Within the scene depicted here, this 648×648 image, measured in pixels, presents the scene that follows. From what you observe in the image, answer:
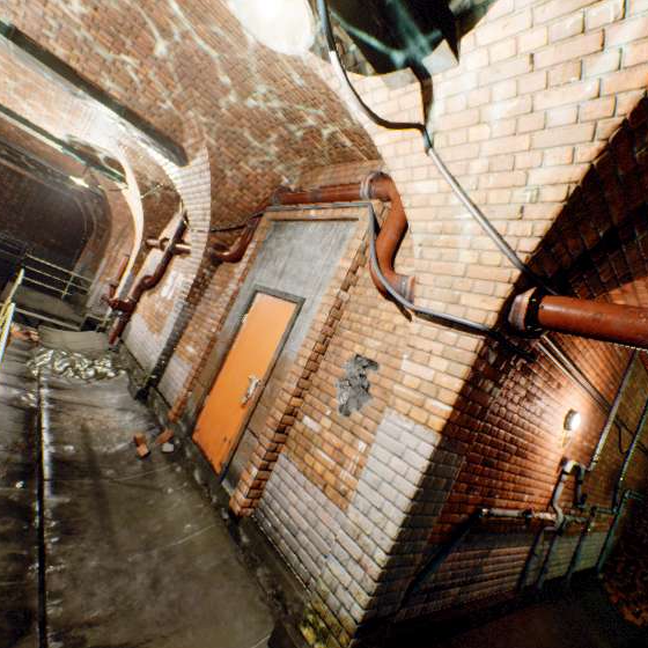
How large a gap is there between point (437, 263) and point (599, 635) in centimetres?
678

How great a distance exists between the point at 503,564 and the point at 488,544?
2.33 ft

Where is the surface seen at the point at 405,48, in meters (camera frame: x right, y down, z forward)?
(0.49, -1.64, 2.22)

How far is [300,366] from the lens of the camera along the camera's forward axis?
3.67 meters

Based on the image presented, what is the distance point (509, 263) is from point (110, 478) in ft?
15.0

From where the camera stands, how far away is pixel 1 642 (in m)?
2.33

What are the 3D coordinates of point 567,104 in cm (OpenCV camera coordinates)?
(122, -110, 183)

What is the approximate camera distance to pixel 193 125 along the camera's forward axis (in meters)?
5.22

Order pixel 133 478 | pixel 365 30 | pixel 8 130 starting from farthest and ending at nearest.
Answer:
1. pixel 8 130
2. pixel 133 478
3. pixel 365 30

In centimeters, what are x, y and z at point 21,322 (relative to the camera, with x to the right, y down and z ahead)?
(-746, -3, 952)

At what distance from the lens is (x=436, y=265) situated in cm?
263

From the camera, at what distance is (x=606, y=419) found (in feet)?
17.4

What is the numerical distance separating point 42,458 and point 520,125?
17.7 ft

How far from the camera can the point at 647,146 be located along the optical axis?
180 cm

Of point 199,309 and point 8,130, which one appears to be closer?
point 199,309

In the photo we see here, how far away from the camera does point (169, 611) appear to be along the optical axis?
2.78 m

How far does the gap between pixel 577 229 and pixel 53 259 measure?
2572cm

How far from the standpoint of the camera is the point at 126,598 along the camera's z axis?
281 cm

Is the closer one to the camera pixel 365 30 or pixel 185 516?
pixel 365 30

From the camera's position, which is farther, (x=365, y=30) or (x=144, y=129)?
(x=144, y=129)

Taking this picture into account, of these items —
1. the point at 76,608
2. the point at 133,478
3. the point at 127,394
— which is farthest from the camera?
the point at 127,394

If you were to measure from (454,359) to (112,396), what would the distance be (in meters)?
6.08

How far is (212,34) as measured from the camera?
12.0 feet
